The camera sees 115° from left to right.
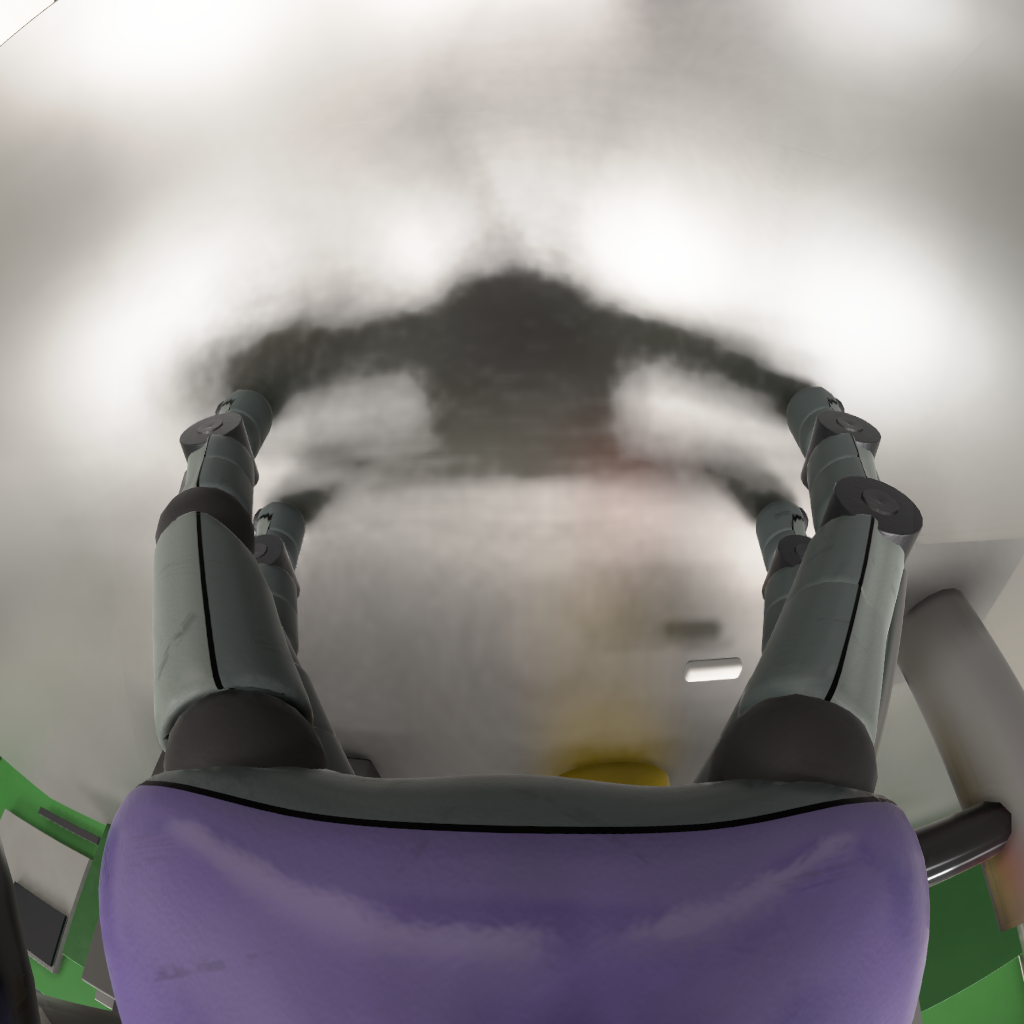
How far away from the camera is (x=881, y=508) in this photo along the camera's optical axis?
0.07 m

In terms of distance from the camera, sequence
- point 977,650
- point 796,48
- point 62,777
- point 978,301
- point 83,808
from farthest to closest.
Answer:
point 83,808 > point 62,777 > point 977,650 > point 978,301 > point 796,48

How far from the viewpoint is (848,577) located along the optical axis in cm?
5.6

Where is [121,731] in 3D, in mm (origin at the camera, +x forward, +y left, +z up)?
(282, 296, -167)

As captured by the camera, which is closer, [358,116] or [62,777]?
[358,116]

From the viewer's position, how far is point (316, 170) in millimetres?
93

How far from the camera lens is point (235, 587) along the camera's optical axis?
0.198 feet

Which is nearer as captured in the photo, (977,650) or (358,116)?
(358,116)

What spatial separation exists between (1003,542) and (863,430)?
0.15m

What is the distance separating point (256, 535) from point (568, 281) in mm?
113

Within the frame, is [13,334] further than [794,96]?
Yes

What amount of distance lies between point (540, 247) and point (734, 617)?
14.0 centimetres

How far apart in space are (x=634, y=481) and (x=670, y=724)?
13.7cm

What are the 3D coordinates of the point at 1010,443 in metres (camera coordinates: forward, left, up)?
(0.121, -0.180, 0.025)

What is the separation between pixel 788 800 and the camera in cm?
3.3

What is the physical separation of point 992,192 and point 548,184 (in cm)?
12.9

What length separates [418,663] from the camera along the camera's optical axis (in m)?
0.19

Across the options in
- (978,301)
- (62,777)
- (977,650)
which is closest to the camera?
(978,301)

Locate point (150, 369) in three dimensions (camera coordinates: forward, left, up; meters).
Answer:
(0.122, 0.108, 0.043)

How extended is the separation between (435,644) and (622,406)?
0.366 ft

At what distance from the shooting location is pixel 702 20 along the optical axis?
0.223 feet

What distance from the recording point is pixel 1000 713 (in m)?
0.11

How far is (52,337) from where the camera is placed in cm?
11.3
